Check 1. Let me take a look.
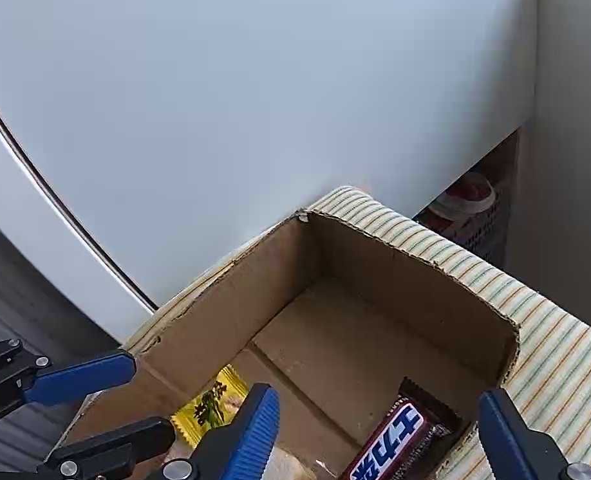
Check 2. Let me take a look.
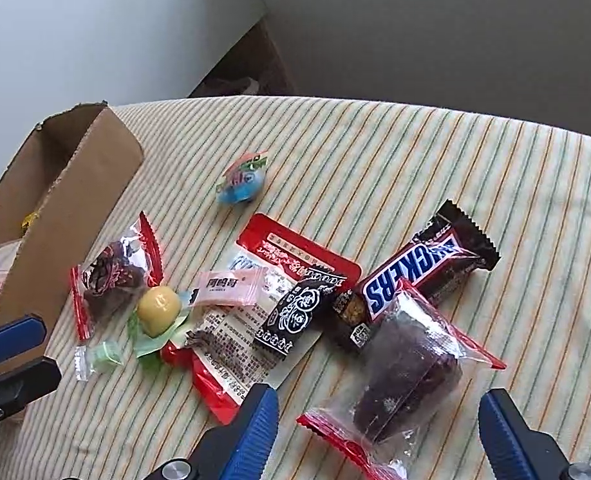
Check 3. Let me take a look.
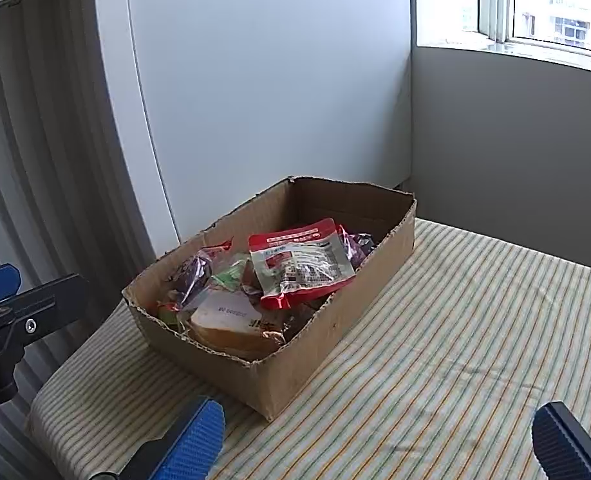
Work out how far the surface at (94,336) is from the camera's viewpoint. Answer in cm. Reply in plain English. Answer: That's 37.9 cm.
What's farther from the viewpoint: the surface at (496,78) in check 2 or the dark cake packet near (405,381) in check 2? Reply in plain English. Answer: I think the surface at (496,78) in check 2.
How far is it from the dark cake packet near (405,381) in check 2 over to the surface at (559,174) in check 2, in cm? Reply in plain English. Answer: About 14.4 cm apart.
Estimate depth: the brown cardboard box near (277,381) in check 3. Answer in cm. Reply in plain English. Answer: I'd estimate 24.5 cm.
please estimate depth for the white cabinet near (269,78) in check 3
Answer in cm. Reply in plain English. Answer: Roughly 51.0 cm.
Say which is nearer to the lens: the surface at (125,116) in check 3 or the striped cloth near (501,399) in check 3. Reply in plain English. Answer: The striped cloth near (501,399) in check 3 is in front.
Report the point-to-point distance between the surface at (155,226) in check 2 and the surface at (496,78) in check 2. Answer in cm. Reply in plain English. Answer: About 61.4 cm.
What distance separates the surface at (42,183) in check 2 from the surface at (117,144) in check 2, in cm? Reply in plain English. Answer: I get 16.1 cm.
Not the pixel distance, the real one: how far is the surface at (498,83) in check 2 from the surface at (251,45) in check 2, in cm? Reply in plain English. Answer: About 49.7 cm, straight-line.
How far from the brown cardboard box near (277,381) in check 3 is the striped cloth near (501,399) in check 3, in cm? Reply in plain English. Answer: Roughly 16.0 cm in a straight line.
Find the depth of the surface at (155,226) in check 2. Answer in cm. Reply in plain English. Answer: Somewhere near 27.2 cm.
